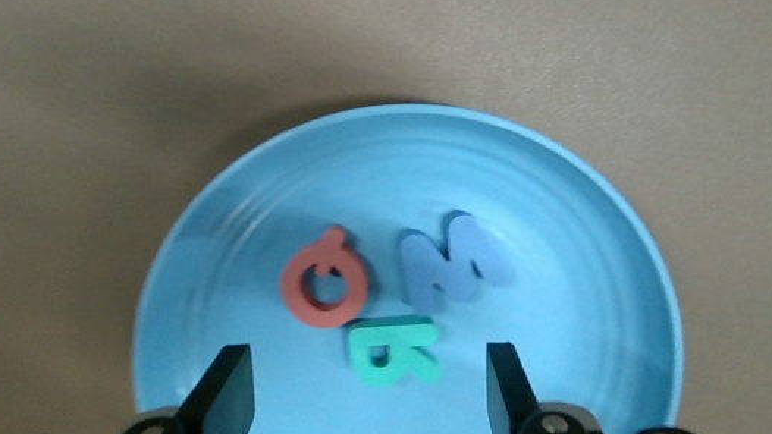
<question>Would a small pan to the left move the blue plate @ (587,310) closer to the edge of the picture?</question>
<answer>Yes</answer>
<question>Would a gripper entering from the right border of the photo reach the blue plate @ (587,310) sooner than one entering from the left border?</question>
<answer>Yes</answer>
